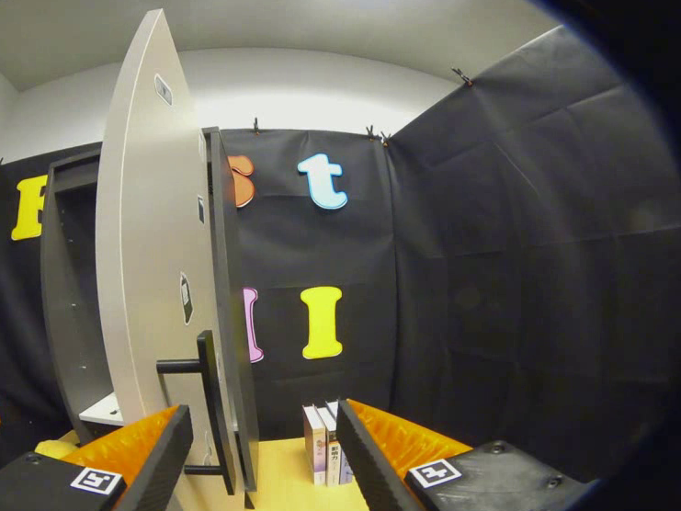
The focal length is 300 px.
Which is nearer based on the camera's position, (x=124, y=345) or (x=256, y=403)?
(x=124, y=345)

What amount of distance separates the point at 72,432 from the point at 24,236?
894 mm

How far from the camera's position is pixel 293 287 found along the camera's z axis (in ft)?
3.35

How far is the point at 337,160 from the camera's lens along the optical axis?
117.4 cm

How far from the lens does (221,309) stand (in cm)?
42.1

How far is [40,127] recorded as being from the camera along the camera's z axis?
0.70 m

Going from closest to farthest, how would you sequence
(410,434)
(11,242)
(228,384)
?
1. (410,434)
2. (228,384)
3. (11,242)

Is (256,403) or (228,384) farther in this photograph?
(256,403)

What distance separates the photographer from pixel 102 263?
0.11m

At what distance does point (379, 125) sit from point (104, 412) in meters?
1.67

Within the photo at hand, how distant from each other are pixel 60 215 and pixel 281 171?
0.81m

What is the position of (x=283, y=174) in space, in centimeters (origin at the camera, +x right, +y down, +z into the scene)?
(-20.5, -35.8, 108.2)

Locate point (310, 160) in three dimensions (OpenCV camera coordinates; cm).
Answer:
(-10.4, -43.5, 113.2)

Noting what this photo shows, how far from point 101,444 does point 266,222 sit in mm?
1005

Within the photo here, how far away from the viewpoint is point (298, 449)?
68.1cm

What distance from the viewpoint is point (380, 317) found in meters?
1.10

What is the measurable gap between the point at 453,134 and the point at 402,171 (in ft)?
1.06

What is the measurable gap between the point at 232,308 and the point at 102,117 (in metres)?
1.33

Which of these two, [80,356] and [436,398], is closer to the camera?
[80,356]

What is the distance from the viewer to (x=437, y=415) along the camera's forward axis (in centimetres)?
83.3

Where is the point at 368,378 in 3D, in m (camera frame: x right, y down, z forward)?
(0.132, 0.530, 1.057)

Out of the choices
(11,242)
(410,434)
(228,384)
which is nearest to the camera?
(410,434)

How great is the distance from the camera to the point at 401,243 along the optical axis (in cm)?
114.4
